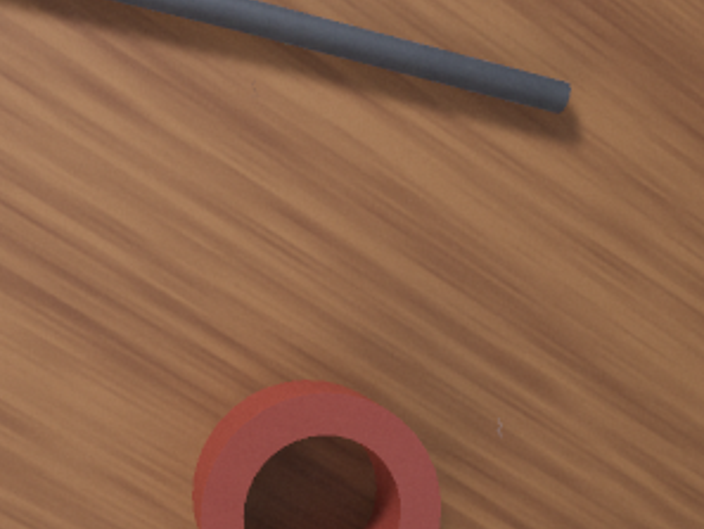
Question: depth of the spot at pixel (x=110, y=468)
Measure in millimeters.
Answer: Its depth is about 217 mm.

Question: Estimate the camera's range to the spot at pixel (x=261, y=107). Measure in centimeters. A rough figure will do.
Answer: The camera is 22 cm from the spot at pixel (x=261, y=107).

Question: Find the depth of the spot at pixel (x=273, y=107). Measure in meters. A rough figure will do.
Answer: Approximately 0.22 m.

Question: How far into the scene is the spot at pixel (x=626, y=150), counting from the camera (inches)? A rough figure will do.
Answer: The spot at pixel (x=626, y=150) sits about 10 in away.

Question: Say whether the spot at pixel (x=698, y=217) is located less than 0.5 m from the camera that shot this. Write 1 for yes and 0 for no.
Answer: 1

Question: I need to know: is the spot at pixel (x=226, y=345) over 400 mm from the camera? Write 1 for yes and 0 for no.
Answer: 0

